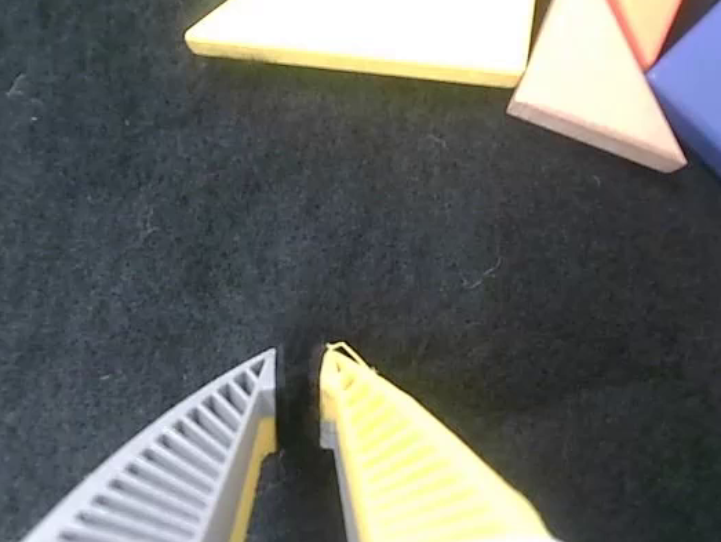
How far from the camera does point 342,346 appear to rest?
0.423ft

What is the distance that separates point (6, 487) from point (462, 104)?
0.124 m

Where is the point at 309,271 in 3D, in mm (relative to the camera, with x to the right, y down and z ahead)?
(-11, 0, 130)

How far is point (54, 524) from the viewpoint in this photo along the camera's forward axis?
0.257 ft

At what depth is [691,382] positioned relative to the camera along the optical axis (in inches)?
5.08

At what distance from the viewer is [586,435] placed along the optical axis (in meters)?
0.128

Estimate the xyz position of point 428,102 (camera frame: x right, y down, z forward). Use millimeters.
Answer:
(14, -35, 132)

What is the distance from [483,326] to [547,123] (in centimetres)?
4.2

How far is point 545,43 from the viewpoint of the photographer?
0.126m

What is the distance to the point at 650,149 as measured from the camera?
0.126 m

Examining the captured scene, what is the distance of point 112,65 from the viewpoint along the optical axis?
132 mm

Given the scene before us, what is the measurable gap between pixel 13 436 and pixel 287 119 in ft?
0.289

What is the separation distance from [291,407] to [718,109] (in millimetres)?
102

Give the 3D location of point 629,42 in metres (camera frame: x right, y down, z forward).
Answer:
(0.052, -0.045, 0.127)

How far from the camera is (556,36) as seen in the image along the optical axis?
12.6cm

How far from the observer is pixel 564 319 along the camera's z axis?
130mm

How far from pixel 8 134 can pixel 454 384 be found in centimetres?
10.8

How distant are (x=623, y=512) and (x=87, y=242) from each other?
12.2 centimetres
